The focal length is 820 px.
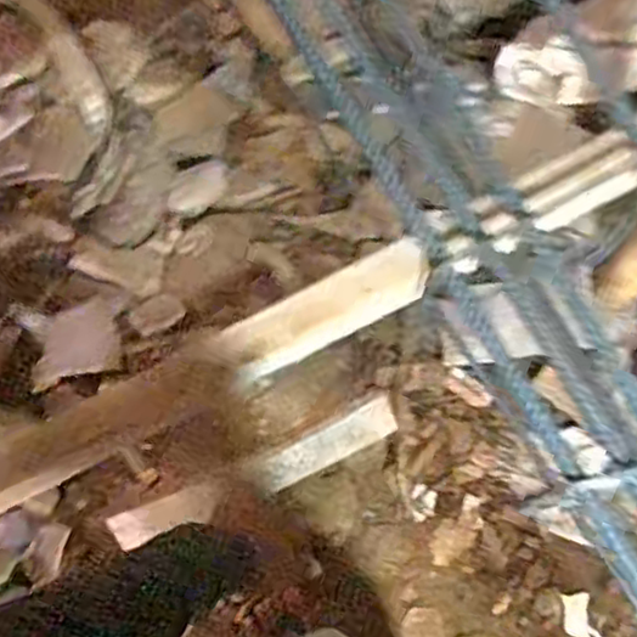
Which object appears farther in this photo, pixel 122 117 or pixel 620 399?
pixel 122 117

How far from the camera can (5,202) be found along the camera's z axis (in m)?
1.63

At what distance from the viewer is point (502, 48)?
1727 millimetres

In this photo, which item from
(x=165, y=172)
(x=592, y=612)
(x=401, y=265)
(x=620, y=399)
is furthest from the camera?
(x=165, y=172)

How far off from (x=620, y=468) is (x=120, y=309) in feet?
3.14

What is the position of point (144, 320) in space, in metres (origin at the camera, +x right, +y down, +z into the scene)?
(-0.327, 0.008, 1.567)

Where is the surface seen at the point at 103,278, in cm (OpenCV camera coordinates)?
(-40.6, -6.9, 159.7)

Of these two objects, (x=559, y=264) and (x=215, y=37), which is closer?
(x=559, y=264)

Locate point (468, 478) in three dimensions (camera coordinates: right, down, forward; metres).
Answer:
(0.266, 0.285, 1.434)

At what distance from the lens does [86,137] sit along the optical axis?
1673 millimetres

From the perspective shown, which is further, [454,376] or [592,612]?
[454,376]

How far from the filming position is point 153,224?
5.435 ft

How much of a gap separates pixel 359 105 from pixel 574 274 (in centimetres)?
56.2

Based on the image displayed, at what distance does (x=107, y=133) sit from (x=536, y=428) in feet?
3.28

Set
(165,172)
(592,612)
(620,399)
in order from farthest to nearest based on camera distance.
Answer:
(165,172) > (620,399) > (592,612)

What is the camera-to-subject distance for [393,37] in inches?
70.71

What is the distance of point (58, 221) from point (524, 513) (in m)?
1.03

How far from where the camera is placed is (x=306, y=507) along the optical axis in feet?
4.57

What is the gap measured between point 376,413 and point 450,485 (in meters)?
0.47

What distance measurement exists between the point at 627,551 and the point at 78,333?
105.7 cm

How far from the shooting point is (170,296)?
1588 mm

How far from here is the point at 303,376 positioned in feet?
4.84

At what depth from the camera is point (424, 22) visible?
180.3 cm
